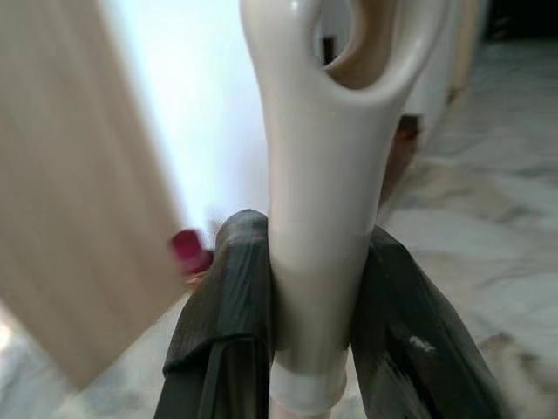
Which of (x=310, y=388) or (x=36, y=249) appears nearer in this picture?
(x=310, y=388)

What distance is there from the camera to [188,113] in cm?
84.0

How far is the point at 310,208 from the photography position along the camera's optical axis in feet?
0.202

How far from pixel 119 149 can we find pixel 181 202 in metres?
0.246

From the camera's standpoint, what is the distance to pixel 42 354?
846 millimetres

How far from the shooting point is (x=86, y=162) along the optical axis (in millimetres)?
845

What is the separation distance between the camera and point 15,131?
77.4cm

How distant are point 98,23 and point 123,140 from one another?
0.883 ft

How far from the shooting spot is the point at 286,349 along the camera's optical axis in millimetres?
81

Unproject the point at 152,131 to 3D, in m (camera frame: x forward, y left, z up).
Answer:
(0.931, 0.343, 0.202)

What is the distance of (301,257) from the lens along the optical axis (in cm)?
6.6

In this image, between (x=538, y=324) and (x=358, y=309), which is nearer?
(x=358, y=309)

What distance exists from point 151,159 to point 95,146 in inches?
5.95

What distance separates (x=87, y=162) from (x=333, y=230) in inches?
36.34

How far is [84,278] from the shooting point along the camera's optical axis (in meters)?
0.885

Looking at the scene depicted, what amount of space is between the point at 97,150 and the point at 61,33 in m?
0.262

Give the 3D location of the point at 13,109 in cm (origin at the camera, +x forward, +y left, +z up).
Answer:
(77.1, 58.6, 21.5)

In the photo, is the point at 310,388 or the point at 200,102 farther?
the point at 200,102

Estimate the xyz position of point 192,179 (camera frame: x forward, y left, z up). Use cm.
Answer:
(96.8, 24.8, 8.0)

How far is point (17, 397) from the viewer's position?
99.2 cm

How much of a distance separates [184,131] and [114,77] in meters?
0.205
